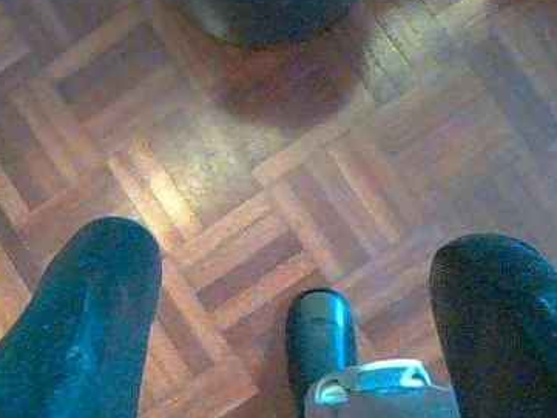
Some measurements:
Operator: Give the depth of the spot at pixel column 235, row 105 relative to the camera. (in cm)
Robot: approx. 66.3 centimeters
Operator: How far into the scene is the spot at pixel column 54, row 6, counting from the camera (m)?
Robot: approx. 0.676 meters
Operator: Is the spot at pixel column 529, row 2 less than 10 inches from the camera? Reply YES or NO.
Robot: NO
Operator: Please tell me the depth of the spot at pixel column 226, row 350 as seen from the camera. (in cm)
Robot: approx. 64.8 centimeters
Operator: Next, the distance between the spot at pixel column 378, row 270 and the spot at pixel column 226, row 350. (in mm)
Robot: approx. 181 millimeters
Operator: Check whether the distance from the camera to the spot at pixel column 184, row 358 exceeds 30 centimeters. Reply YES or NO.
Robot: YES
